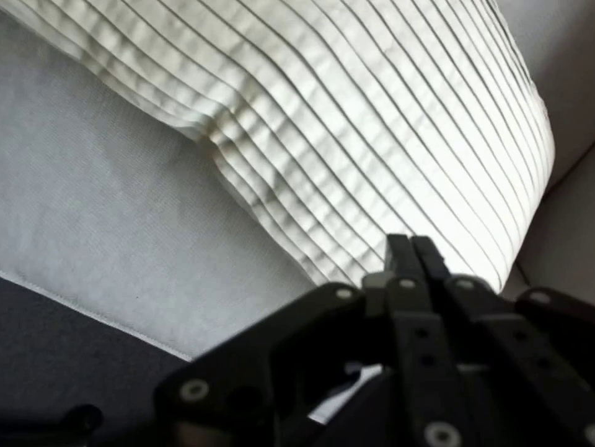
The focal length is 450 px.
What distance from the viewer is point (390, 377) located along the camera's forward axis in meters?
0.09

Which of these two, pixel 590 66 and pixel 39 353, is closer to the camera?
pixel 590 66

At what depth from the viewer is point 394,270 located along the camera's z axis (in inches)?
5.52

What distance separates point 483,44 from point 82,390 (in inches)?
45.55

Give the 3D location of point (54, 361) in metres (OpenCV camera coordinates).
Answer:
(-0.558, 0.316, 1.074)

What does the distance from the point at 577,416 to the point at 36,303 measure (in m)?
1.13

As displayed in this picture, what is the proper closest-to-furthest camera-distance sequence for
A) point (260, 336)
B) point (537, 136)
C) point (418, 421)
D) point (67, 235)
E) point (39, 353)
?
1. point (418, 421)
2. point (260, 336)
3. point (537, 136)
4. point (67, 235)
5. point (39, 353)

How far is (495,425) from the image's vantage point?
79 millimetres

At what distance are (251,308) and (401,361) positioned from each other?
14.54 inches

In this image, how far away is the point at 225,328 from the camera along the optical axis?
0.45m

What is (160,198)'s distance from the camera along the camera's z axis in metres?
0.40

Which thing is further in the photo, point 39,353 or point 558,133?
point 39,353

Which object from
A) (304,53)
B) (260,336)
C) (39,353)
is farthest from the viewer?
(39,353)

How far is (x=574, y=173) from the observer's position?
474 mm

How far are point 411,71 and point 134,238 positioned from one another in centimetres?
27.4

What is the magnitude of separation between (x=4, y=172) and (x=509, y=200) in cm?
42.2

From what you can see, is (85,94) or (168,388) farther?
(85,94)

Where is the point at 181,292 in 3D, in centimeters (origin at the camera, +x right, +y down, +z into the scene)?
(-10.9, 6.5, 43.5)

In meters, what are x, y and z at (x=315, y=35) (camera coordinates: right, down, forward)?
(0.010, -0.109, 0.265)

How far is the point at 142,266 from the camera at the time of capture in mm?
423

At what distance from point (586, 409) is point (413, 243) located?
0.09 m

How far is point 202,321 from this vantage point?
1.474 feet

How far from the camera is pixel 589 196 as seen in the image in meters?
0.45
